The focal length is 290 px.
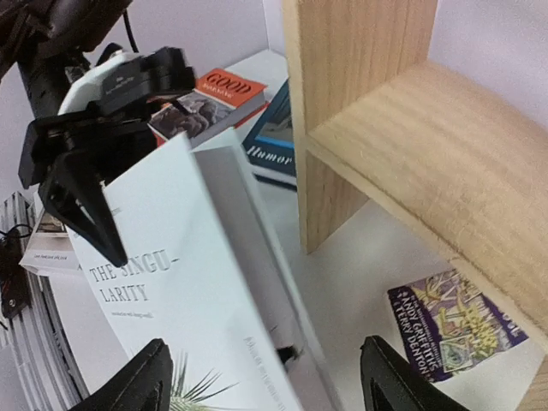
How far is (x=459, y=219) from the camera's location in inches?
6.30

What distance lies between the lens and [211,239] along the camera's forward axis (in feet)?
0.416

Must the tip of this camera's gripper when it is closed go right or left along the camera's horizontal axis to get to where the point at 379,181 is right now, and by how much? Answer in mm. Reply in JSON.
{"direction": "right", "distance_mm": 74}

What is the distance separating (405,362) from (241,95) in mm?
544

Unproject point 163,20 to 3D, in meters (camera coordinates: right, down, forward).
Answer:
(-0.222, -0.397, 0.516)

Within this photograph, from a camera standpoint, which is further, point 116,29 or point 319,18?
point 116,29

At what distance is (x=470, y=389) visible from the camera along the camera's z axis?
255 mm

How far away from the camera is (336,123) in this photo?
0.715 ft

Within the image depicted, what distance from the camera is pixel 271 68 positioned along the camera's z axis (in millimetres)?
663

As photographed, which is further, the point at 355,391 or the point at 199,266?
the point at 355,391

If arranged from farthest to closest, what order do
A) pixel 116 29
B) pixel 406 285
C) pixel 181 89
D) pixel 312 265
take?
pixel 116 29
pixel 312 265
pixel 406 285
pixel 181 89

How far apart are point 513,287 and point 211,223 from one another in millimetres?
177

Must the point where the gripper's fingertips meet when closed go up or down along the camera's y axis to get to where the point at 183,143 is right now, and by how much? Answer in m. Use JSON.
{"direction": "up", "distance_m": 0.079}

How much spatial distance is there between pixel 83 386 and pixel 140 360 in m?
0.386

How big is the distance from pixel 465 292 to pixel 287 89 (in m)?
0.461

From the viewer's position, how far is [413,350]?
280mm

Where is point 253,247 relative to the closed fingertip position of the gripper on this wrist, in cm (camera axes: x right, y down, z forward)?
(-0.6, -3.2, 5.0)

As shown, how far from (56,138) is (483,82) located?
21.17 inches

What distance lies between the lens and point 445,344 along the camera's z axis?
275 millimetres

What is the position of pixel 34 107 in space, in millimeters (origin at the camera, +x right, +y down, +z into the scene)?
(-176, -74, 165)

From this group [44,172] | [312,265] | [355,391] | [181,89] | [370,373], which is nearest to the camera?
[370,373]

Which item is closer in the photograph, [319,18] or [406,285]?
[319,18]

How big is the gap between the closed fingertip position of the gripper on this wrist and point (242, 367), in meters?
0.060

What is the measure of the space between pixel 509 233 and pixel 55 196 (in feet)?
1.011

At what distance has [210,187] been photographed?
12.7 centimetres

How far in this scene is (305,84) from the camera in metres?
0.178

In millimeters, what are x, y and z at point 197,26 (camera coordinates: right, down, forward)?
(-162, -411, 577)
